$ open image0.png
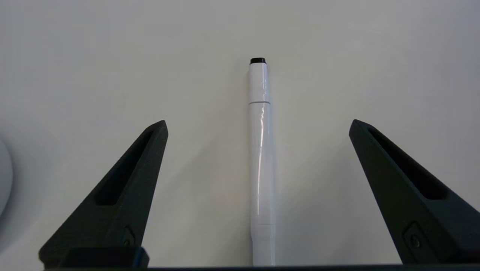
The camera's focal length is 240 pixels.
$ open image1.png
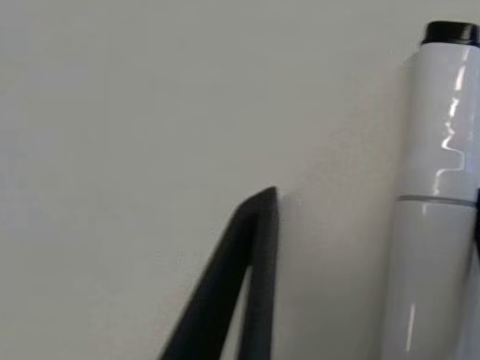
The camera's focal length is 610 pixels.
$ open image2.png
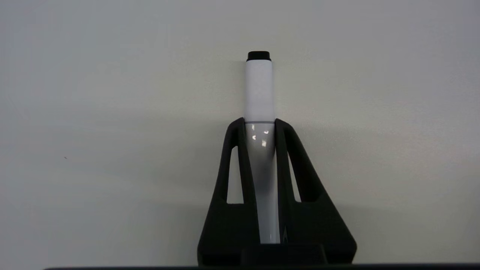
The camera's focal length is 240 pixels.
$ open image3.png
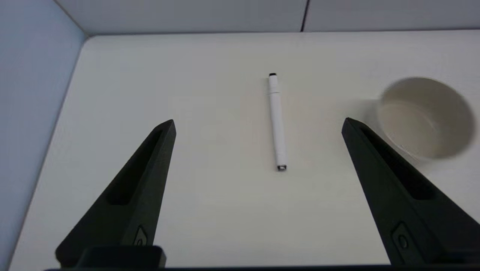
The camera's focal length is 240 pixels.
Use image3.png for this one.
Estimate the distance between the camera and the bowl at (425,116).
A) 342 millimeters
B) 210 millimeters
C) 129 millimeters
A) 342 millimeters
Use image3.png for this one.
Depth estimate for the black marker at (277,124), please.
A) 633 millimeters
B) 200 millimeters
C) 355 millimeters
C) 355 millimeters
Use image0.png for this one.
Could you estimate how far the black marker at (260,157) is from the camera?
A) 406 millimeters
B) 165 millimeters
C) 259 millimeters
B) 165 millimeters
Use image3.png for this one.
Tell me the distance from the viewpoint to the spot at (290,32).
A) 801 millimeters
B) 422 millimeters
B) 422 millimeters
